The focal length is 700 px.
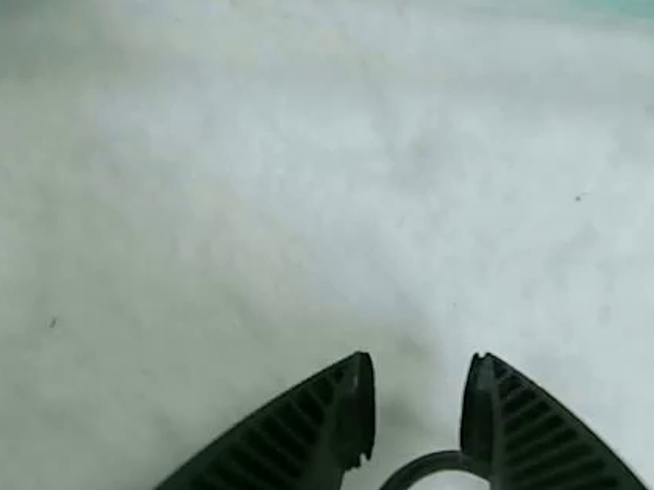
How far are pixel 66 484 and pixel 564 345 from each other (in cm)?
11.8

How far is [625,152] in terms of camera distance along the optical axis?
17.9cm

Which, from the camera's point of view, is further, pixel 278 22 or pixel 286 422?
pixel 278 22

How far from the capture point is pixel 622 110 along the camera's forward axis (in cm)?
18.1

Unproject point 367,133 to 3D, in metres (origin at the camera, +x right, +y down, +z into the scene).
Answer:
(0.010, -0.028, 0.178)

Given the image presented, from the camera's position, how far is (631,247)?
17.2 centimetres

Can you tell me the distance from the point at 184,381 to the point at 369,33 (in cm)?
9.8

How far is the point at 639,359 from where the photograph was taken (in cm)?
16.5

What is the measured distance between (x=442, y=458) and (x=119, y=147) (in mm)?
106

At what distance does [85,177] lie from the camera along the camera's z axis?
17.5cm

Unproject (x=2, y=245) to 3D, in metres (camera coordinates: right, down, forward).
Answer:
(-0.073, 0.000, 0.171)

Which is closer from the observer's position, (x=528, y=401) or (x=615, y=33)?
(x=528, y=401)

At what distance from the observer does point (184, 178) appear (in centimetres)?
17.5

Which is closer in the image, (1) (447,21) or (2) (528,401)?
(2) (528,401)

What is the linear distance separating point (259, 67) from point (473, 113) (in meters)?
0.06

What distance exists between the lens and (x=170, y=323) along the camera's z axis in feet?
0.55

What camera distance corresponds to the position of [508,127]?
18.0 cm

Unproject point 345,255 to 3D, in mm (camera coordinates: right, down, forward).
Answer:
(5, 2, 171)

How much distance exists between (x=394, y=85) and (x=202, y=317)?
7.5cm

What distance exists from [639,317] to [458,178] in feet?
0.19

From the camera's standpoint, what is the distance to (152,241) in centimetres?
17.1
